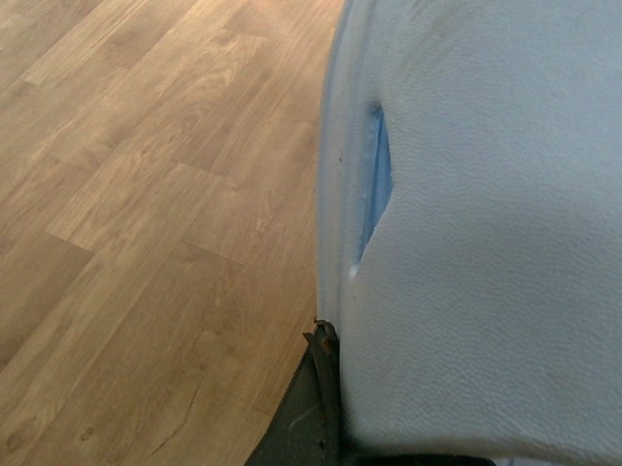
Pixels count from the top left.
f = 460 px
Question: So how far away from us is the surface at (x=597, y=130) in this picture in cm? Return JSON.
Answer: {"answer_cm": 6}

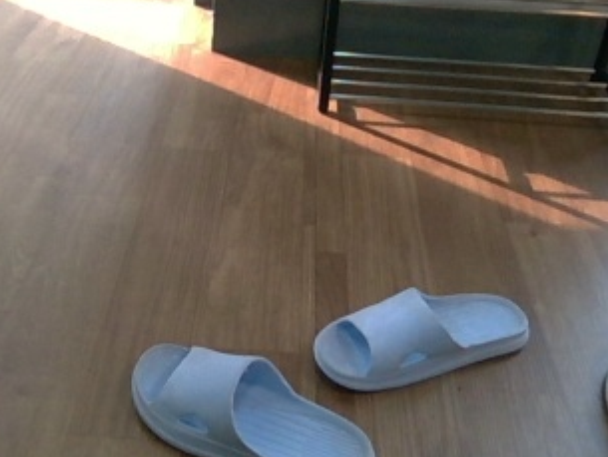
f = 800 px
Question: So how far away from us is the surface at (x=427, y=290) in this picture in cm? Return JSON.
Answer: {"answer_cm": 92}

